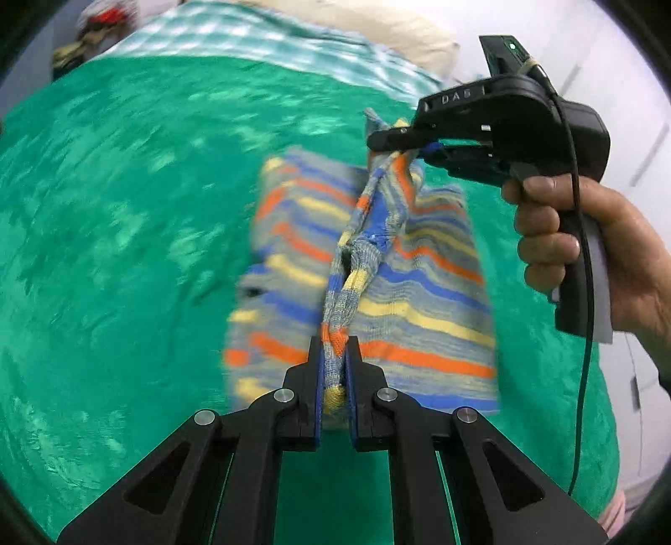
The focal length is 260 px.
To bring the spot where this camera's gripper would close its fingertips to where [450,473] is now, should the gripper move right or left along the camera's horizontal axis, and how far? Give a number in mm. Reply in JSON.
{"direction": "right", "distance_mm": 36}

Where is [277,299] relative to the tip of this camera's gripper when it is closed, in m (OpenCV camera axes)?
(-0.034, -0.020, 0.035)

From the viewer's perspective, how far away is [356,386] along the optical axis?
89 millimetres

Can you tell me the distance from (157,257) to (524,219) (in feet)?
0.92

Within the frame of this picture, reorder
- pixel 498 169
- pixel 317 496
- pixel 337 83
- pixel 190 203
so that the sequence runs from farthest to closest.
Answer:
pixel 337 83 > pixel 190 203 > pixel 498 169 > pixel 317 496

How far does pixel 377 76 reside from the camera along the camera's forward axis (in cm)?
93.4

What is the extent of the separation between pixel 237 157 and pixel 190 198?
0.303ft

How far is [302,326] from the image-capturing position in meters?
0.16

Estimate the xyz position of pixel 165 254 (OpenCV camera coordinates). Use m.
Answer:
(-0.140, -0.020, 0.185)

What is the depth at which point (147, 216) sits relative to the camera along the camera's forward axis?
0.20m

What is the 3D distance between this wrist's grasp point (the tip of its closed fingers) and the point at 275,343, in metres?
0.04

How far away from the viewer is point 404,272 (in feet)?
0.68

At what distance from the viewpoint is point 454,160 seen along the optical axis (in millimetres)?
172

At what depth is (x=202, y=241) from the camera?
20.5 cm

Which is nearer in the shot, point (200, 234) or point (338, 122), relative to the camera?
point (200, 234)

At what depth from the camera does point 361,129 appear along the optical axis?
1.520 ft

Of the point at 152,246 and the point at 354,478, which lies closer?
the point at 354,478

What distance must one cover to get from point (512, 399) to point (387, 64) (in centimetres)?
149.8

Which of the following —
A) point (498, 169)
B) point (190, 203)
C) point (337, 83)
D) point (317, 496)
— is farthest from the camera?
point (337, 83)

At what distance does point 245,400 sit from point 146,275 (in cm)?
12.9

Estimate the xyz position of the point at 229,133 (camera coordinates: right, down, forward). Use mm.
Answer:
(-148, -210, 313)

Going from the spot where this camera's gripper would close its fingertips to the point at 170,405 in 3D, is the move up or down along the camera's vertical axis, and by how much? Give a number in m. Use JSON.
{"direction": "down", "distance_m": 0.047}

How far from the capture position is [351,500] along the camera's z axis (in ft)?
0.42

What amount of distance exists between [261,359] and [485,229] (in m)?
0.40

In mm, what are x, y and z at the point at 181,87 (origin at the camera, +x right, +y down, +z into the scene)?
(-331, -421, 384)

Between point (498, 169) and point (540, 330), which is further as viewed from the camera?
point (540, 330)

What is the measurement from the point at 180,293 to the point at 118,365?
0.08 metres
